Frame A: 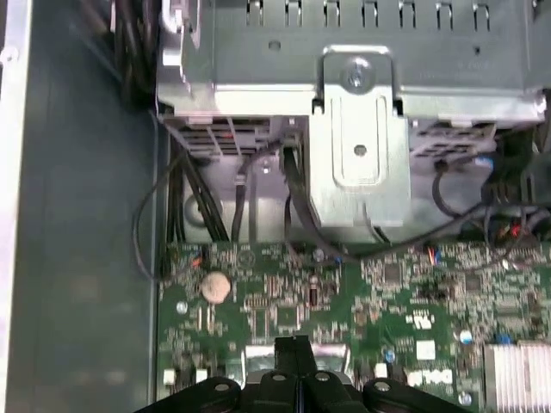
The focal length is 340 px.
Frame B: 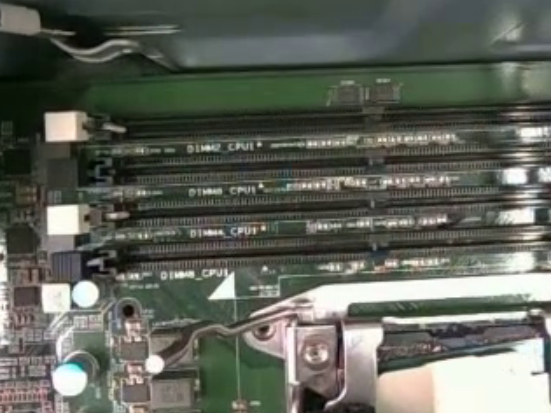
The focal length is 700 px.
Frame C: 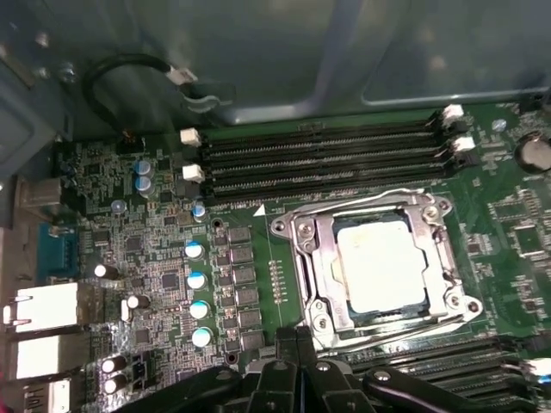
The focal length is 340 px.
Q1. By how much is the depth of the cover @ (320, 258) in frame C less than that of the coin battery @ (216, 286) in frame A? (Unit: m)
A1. 0.058

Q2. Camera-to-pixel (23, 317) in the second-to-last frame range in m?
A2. 0.170

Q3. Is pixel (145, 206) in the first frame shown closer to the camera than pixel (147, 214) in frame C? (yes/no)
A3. no

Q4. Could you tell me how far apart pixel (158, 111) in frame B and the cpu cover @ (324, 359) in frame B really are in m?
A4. 0.071

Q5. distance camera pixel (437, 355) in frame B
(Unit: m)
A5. 0.164

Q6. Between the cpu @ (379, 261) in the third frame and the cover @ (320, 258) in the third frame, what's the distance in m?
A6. 0.030

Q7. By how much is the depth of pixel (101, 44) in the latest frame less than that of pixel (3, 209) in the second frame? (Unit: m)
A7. 0.038

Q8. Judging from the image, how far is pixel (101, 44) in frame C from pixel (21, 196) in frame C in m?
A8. 0.075

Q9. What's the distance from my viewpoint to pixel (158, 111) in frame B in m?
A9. 0.168

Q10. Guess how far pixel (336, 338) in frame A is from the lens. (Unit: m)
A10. 0.235

